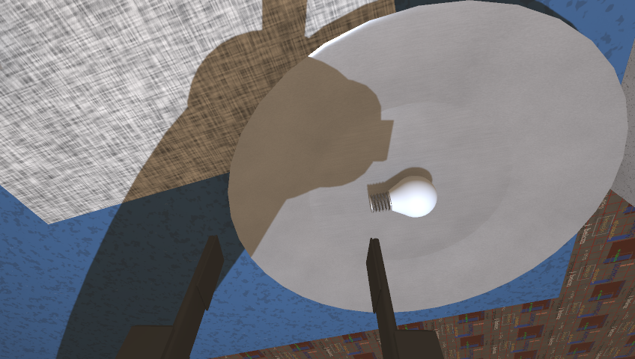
Guess how far the bulb at pixel column 406, row 197 is from the lens. -> About 19.3 cm from the camera.
how far away is the plate at pixel column 444, row 119 from the bulb at pixel column 406, row 197 -> 5.5 cm or so.
Need the closer of the spot at pixel column 630, row 232 and the plate at pixel column 444, row 119 to the camera. -> The plate at pixel column 444, row 119 is nearer.
